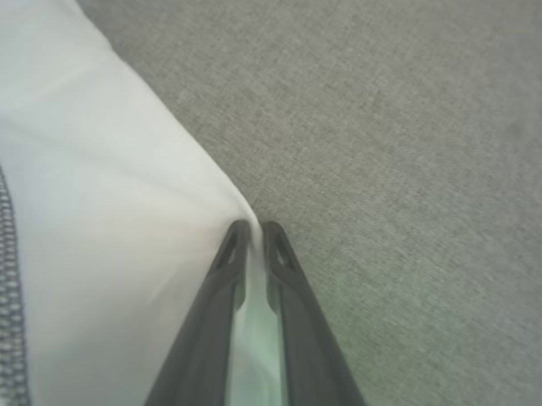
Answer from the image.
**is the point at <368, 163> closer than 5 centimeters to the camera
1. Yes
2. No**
2

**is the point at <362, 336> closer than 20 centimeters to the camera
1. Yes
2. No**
1

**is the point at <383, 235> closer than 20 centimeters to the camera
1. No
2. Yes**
2

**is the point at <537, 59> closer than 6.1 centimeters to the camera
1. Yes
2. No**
2

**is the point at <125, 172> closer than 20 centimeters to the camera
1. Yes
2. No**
1

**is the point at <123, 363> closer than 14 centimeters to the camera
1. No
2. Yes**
2

